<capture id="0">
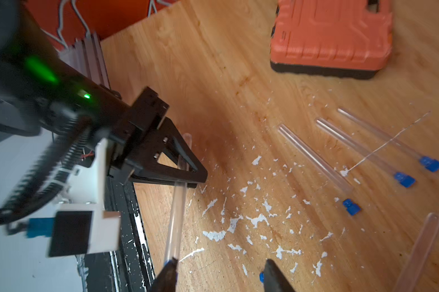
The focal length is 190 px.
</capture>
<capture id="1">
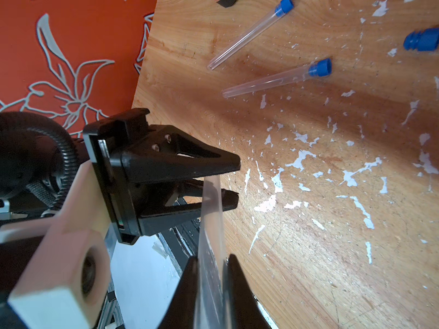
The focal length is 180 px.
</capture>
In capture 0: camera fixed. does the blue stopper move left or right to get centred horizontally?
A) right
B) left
B
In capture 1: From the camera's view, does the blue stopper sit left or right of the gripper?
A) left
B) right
B
